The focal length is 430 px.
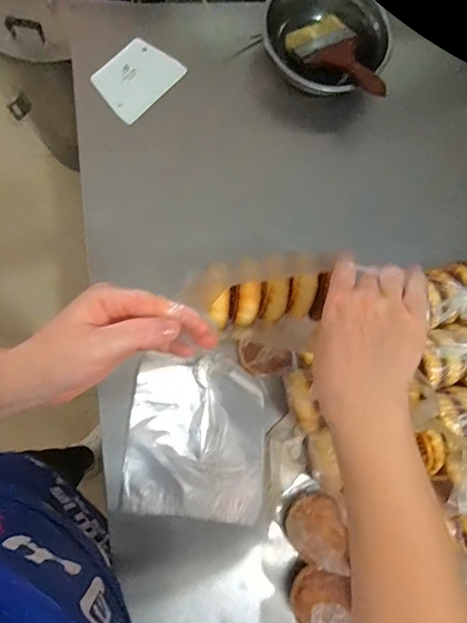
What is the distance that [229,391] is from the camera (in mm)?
587

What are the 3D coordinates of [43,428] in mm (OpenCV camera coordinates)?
(-496, 307, 1131)

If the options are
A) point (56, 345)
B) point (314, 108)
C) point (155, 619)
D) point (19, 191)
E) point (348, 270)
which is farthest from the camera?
point (19, 191)

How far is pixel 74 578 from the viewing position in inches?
14.95

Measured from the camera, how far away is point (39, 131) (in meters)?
1.581

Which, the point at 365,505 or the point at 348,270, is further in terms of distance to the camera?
the point at 348,270

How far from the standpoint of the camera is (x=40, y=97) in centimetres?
151.6

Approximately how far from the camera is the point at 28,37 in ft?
3.084

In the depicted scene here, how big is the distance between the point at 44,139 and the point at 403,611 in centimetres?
174.2

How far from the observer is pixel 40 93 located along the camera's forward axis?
4.947ft

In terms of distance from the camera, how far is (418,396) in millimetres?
489

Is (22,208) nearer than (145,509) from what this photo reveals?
No

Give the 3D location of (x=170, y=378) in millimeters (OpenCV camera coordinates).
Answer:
(-84, 88, 572)

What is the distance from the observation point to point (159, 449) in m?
0.560

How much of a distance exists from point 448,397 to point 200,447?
33.1cm

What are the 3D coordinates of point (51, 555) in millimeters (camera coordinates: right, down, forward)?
(-164, 221, 392)

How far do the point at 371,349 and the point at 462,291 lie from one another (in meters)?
0.322

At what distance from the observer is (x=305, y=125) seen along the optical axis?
2.575 feet

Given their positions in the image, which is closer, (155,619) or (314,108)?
(155,619)

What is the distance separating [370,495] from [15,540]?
31.0 centimetres

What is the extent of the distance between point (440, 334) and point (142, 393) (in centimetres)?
40.3

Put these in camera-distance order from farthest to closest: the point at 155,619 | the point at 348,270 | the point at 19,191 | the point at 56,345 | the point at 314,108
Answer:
the point at 19,191
the point at 314,108
the point at 155,619
the point at 348,270
the point at 56,345

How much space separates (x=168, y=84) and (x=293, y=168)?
10.95 inches
